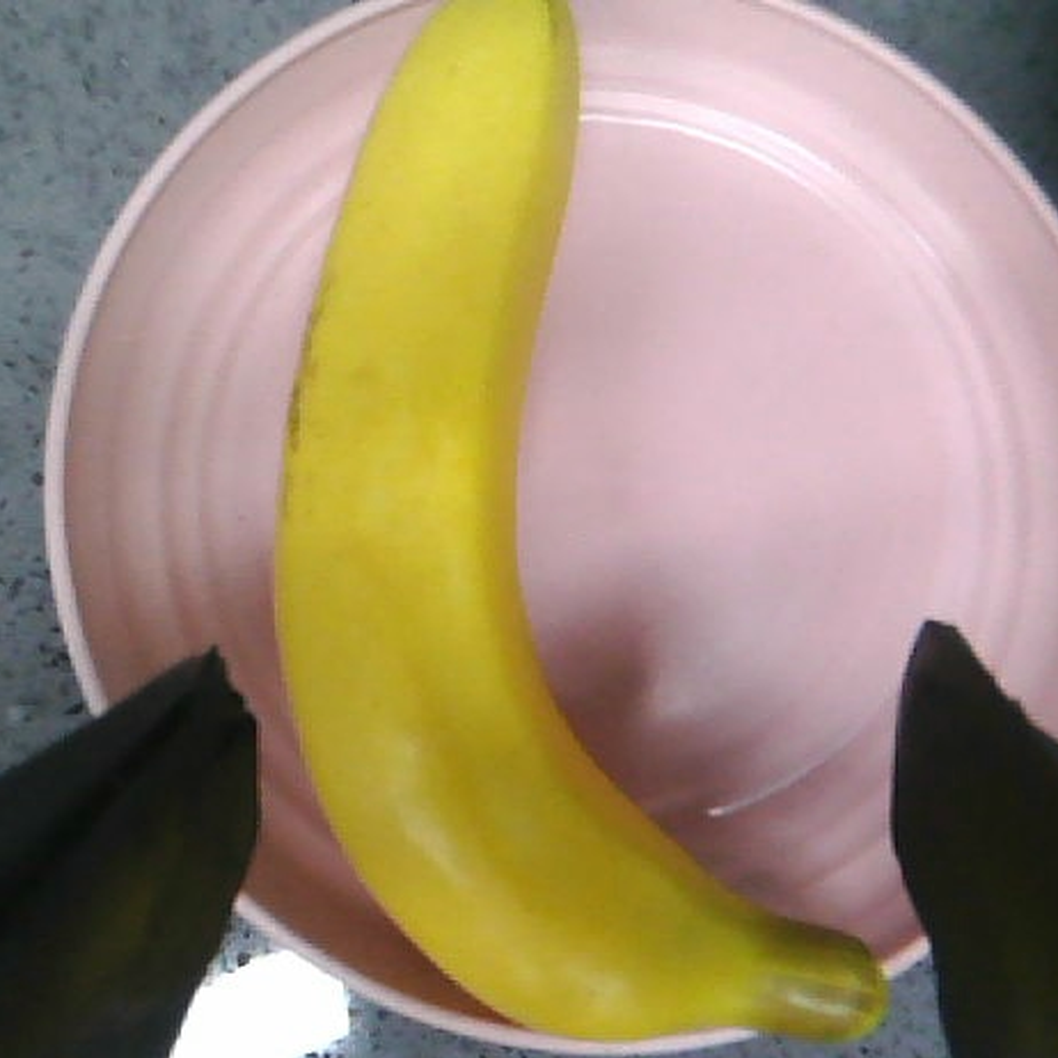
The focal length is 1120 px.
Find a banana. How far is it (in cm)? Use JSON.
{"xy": [516, 864], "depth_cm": 16.4}
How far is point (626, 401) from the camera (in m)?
0.226
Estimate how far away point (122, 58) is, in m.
0.230
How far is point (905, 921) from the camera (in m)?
0.200
